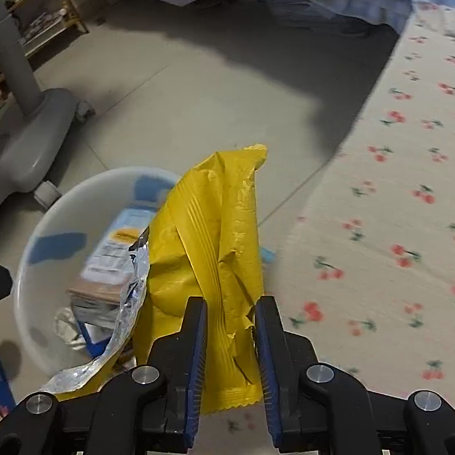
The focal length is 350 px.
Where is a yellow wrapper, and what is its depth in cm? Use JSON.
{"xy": [202, 243], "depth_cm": 13.5}
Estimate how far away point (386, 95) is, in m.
0.250
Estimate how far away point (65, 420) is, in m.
0.066
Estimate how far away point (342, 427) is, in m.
0.060
